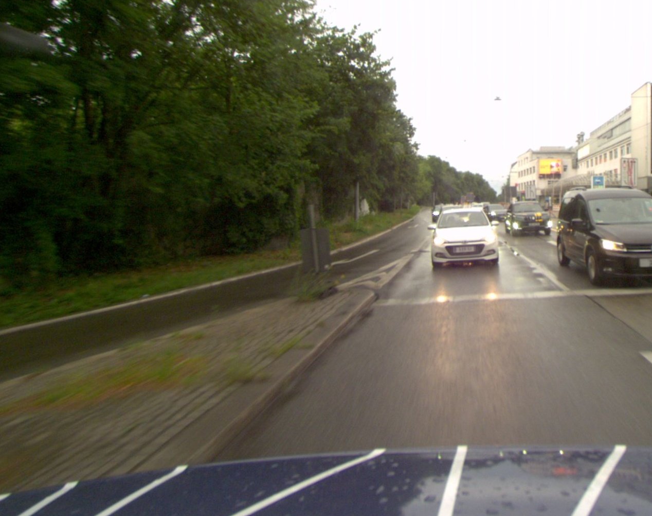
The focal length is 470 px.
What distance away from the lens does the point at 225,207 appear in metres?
18.1

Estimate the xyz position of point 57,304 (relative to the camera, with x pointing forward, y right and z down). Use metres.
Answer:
(11.54, -5.06, 0.85)

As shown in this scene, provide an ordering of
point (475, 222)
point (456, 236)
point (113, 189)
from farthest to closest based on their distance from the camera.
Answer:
point (113, 189) > point (475, 222) > point (456, 236)

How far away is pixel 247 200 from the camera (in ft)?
59.3

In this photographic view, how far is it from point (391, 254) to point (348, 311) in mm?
10584

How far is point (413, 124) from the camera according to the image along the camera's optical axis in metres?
52.4

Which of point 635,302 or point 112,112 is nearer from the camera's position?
point 635,302

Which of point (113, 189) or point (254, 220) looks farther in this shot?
point (254, 220)

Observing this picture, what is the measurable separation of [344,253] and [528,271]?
10.8 m

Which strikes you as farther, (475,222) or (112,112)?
(475,222)

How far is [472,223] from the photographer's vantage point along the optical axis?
42.0 ft

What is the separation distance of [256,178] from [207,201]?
2.12 metres

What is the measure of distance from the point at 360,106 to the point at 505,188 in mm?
42042

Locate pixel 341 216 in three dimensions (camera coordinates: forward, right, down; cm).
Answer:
(3413, 140, -297)

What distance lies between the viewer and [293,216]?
19263 mm

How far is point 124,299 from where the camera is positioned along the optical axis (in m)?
11.9

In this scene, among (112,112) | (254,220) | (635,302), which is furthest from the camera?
(254,220)

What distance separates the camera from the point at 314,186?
28613 millimetres

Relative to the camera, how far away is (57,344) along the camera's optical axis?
8.86 m

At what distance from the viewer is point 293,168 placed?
1734 centimetres

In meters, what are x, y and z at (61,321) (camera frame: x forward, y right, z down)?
(10.50, -4.52, 1.08)

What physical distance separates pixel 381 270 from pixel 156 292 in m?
5.34

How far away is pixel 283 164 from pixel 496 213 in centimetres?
2438
